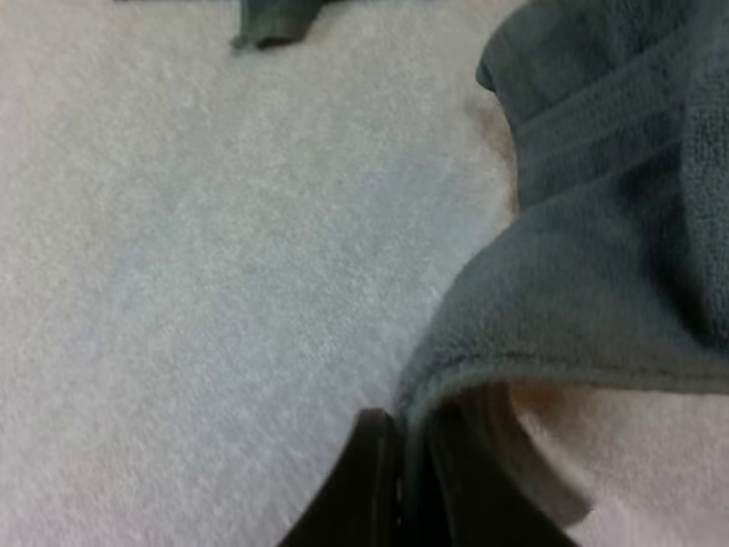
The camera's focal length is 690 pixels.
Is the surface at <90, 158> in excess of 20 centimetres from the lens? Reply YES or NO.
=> YES
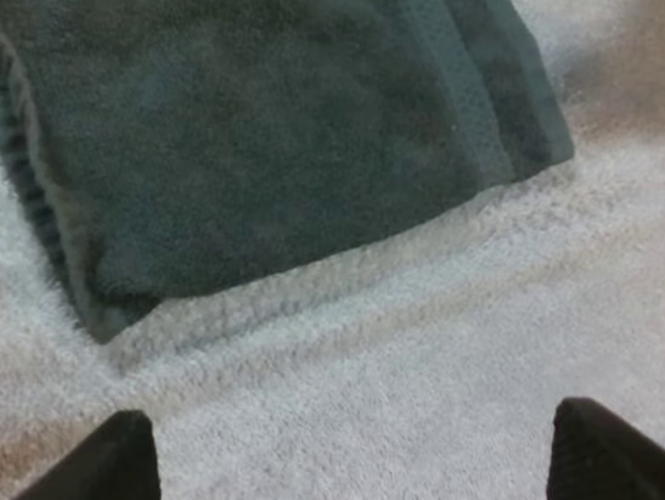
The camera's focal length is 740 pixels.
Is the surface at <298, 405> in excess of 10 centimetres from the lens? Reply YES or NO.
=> YES
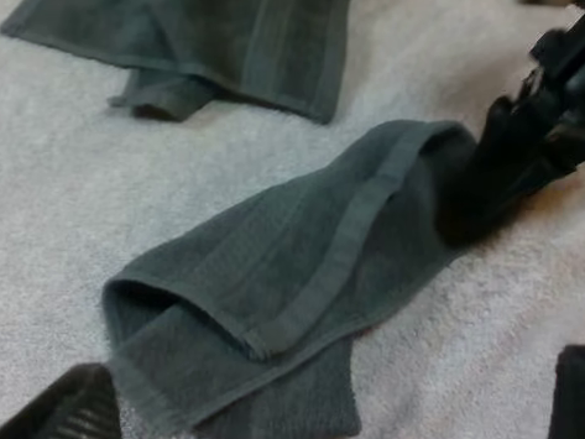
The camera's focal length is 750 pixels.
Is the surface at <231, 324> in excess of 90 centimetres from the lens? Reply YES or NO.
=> NO
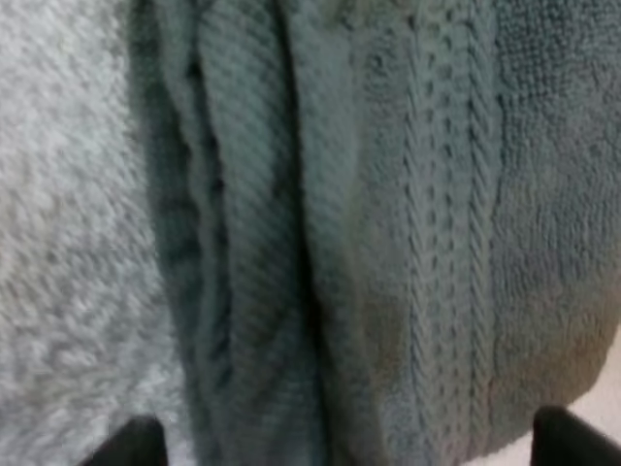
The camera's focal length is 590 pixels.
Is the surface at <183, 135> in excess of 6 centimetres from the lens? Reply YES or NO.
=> YES
